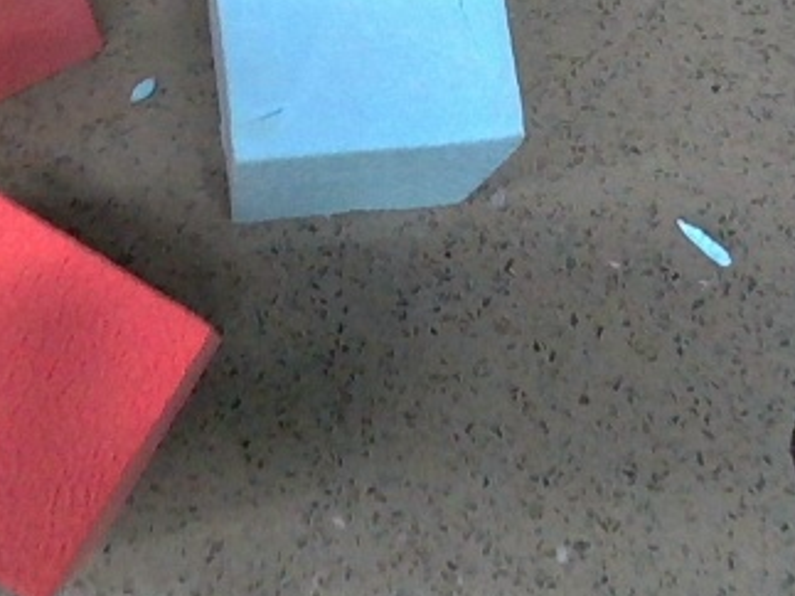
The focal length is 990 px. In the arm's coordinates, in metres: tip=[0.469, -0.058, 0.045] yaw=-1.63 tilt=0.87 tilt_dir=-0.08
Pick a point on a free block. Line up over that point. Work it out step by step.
Free block: pixel (79, 358)
Going straight down, the gripper lands at: (298, 522)
Gap right in the picture ~ -0.044 m
Gap up in the picture ~ 0.024 m
Picture right, in the arm's axes = (cos(yaw), sin(yaw)) = (cos(-1.63), sin(-1.63)) = (-0.059, -0.998)
Picture up, in the arm's axes = (-sin(yaw), cos(yaw)) = (0.998, -0.059)
Move = gap right * picture right + gap up * picture up = -0.044 * (-0.059, -0.998) + 0.024 * (0.998, -0.059) = (0.027, 0.042) m
New position = tip + move = (0.469, -0.058) + (0.027, 0.042) = (0.496, -0.016) m
Distance to move = sqrt(0.027**2 + 0.042**2) = 0.050 m
Lined up already (within 0.02 m)? 0.050 >= 0.02, so no
